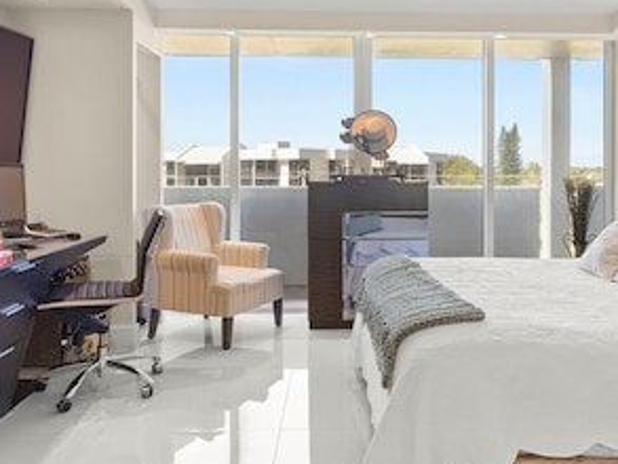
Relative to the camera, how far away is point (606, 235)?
12.3ft

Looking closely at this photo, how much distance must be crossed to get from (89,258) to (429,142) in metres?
3.02

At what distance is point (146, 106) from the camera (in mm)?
6046

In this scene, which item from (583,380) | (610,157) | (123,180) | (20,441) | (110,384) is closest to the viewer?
(583,380)

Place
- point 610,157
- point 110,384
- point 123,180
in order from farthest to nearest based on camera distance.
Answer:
point 610,157
point 123,180
point 110,384

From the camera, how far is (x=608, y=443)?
2200 mm

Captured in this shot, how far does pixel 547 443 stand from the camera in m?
2.21

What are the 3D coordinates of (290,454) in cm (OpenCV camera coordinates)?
(-8, 98, 323)

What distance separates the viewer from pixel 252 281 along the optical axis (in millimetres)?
5166

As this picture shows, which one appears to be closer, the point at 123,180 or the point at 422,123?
the point at 123,180

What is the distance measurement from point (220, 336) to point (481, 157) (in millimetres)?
2762

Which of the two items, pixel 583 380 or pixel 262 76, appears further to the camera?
pixel 262 76

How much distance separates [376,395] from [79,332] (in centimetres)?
208

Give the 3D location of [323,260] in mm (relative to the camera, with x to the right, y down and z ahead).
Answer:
(128, 214, 5578)

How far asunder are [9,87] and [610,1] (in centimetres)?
444

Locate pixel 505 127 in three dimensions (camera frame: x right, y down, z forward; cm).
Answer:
(178, -95, 617)

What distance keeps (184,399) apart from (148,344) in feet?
4.35

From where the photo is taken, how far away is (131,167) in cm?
516

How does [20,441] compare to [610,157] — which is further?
[610,157]

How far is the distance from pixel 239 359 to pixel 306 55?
2832mm

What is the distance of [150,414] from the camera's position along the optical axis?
3.78 metres

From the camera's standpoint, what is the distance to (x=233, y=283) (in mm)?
5025

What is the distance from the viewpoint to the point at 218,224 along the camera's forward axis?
19.1 feet
